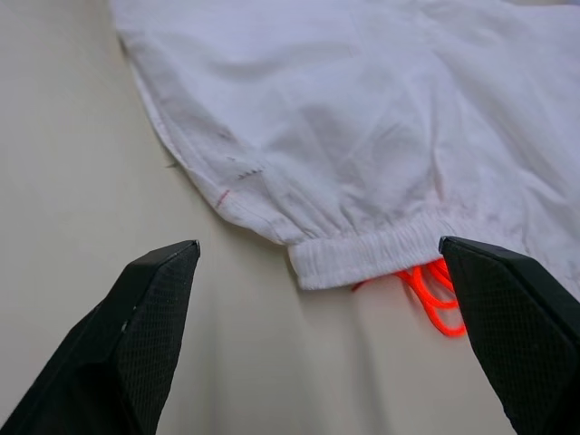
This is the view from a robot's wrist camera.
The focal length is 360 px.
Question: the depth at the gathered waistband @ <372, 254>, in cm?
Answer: 20.4 centimeters.

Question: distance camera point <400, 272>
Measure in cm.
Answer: 20.9 centimeters.

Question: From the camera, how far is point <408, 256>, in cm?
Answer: 20.7 centimeters.

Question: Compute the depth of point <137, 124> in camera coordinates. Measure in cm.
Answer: 19.8 centimeters.

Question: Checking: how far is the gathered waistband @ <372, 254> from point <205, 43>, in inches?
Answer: 6.5 inches.

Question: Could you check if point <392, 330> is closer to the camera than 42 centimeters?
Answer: Yes.

